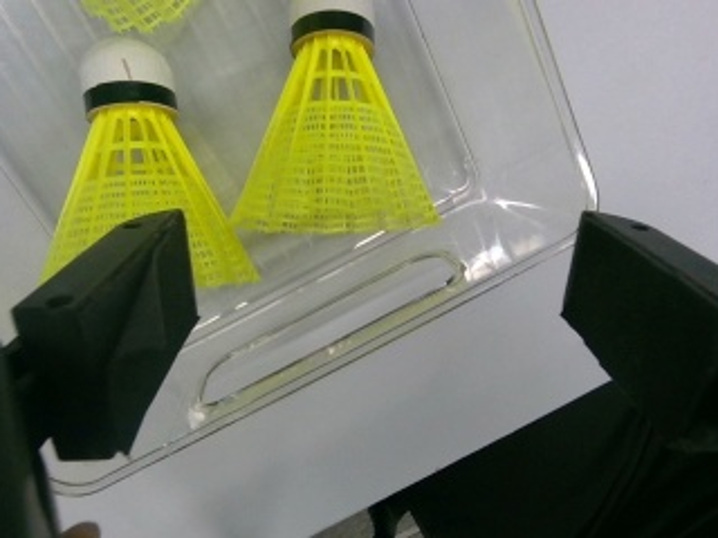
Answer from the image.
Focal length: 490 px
which one closer to camera, the spot at pixel (438, 350) or the spot at pixel (685, 393)?
The spot at pixel (685, 393)
which one closer to camera, the spot at pixel (348, 54) or the spot at pixel (591, 72)?
The spot at pixel (348, 54)
which one closer to camera, the spot at pixel (420, 427) or the spot at pixel (526, 122)?
The spot at pixel (526, 122)
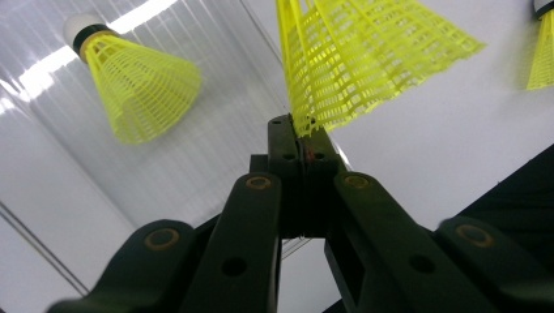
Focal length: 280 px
which one closer to camera, the spot at pixel (258, 162) or the spot at pixel (252, 144)?
The spot at pixel (258, 162)
which one closer to camera, the spot at pixel (163, 82) or the spot at pixel (258, 234)?
The spot at pixel (258, 234)
which one closer to camera, the spot at pixel (98, 68) or the spot at pixel (43, 181)?
The spot at pixel (98, 68)
